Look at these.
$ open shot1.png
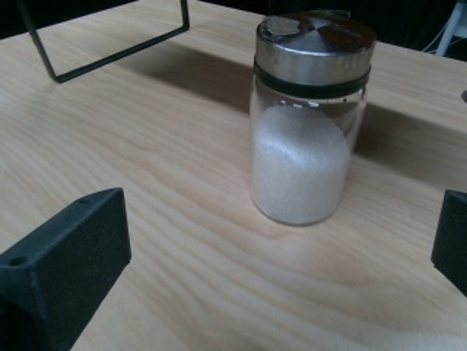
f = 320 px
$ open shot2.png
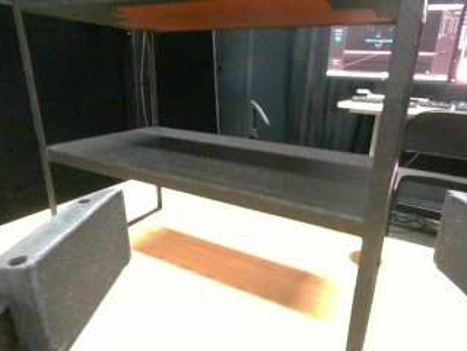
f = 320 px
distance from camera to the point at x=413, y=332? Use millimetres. 236 mm.
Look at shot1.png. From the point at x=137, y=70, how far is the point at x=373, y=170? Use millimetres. 246 mm.
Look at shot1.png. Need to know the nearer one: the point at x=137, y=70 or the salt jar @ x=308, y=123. The salt jar @ x=308, y=123.
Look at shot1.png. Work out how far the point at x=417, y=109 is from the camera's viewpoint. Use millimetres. 260 mm.
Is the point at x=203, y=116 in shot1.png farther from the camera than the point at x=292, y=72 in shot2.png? No.
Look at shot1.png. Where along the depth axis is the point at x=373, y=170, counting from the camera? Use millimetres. 210 mm.
